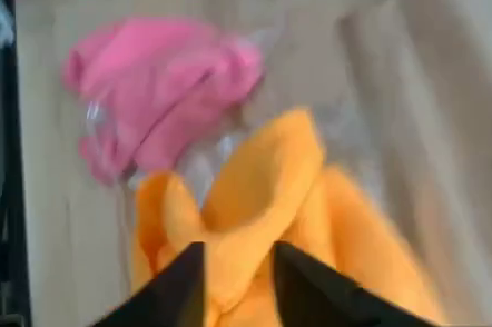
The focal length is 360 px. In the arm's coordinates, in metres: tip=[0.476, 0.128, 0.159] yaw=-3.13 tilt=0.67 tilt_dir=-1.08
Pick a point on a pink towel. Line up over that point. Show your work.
Pink towel: at (166, 71)
Going straight down, the gripper lands at: (301, 269)
Error right in the image ≈ -0.105 m
Error up in the image ≈ 0.170 m
Image right, in the arm's axes = (cos(yaw), sin(yaw)) = (cos(-3.13), sin(-3.13)) = (-1.000, -0.012)
Image up, in the arm's axes = (-sin(yaw), cos(yaw)) = (0.012, -1.000)
Move = error right · image right + error up · image up = -0.105 · (-1.000, -0.012) + 0.170 · (0.012, -1.000) = (0.107, -0.169) m
Goal = tip + move = (0.476, 0.128) + (0.107, -0.169) = (0.583, -0.041) m
Length of the move = √(0.107² + (-0.169)²) = 0.200 m
Lined up before moving (within 0.02 m)? 0.200 ≥ 0.02, so no
